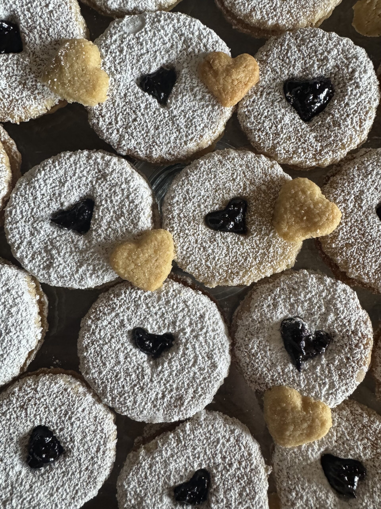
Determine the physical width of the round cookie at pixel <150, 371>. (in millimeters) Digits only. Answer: 59
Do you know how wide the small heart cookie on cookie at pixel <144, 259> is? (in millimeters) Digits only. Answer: 23
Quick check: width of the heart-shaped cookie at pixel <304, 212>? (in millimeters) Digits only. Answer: 24
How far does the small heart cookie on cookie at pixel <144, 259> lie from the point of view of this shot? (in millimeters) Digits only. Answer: 175
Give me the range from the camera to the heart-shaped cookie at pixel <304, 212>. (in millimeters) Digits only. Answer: 175
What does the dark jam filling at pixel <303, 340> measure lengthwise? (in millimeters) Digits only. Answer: 19
